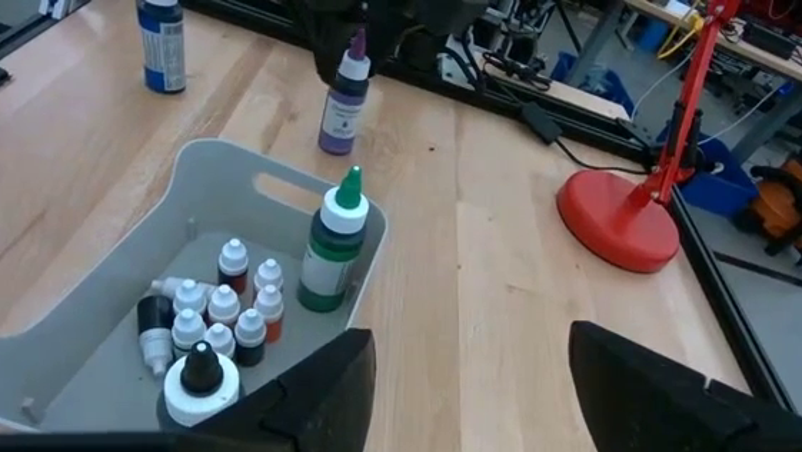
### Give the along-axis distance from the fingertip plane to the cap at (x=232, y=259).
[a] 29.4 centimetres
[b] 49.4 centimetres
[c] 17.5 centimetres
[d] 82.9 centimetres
c

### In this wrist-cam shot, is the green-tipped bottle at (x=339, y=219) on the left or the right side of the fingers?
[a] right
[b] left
b

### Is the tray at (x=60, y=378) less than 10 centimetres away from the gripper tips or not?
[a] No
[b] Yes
a

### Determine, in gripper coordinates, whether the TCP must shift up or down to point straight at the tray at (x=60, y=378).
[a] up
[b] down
b

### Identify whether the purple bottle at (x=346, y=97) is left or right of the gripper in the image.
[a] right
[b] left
b

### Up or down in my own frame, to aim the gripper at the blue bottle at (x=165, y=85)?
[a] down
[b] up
b

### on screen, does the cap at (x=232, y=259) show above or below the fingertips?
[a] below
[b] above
b

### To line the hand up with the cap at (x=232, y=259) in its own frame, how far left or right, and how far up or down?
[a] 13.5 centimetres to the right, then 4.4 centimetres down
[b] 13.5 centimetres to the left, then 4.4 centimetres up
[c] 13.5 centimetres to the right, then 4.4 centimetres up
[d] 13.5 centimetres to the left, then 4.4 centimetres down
d

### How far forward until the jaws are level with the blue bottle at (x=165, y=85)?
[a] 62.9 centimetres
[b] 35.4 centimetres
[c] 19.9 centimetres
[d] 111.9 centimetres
b

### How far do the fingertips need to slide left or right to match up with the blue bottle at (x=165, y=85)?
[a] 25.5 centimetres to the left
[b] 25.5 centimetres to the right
a

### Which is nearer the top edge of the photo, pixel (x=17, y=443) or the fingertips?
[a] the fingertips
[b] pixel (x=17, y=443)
a

